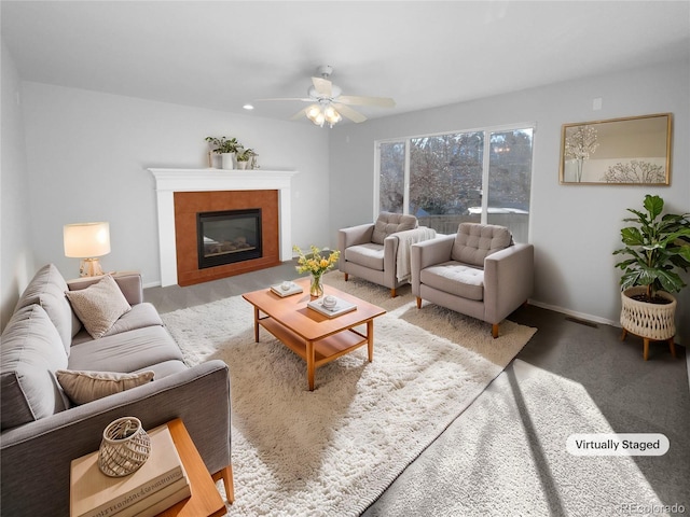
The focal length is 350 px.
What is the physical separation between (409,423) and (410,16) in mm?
2511

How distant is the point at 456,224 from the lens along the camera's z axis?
4.89 meters

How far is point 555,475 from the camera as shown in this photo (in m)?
1.77

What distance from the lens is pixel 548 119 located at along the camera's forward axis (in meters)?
3.71

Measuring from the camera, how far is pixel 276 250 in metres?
6.10

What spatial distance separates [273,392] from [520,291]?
8.49 feet

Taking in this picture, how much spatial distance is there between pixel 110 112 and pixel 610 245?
221 inches

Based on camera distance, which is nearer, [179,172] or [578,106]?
[578,106]

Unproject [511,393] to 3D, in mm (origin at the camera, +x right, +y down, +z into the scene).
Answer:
(1142, 928, 2432)

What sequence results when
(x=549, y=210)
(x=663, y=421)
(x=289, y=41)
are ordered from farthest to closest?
(x=549, y=210)
(x=289, y=41)
(x=663, y=421)

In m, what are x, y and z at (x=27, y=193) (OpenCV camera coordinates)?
(-3.21, -0.66, 3.59)

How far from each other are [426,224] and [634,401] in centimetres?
335

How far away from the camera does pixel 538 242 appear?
3.94 metres

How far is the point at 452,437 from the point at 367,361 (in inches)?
36.6

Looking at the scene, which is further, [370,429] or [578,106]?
[578,106]

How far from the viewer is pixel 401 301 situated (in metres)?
4.17

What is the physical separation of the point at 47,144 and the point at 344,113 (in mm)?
3260

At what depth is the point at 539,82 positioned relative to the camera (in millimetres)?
3580

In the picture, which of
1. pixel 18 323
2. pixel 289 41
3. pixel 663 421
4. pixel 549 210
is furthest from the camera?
pixel 549 210

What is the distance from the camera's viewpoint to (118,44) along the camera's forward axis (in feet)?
8.86

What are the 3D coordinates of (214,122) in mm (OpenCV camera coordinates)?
(-1859, -1936, 5035)

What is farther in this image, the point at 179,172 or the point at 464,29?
the point at 179,172

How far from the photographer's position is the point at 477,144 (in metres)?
4.50
